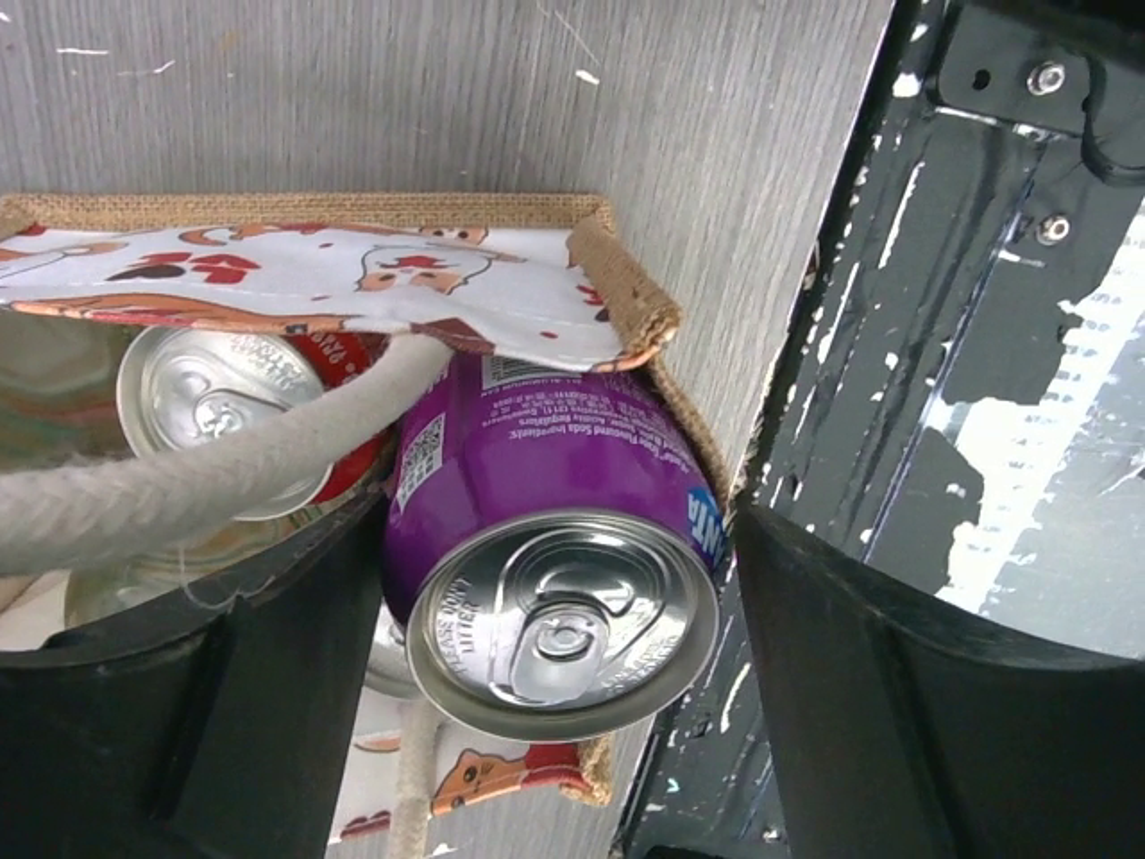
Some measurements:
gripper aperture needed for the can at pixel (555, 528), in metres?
I'd estimate 0.056 metres.

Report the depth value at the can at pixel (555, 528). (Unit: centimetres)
Its depth is about 11.2 centimetres.

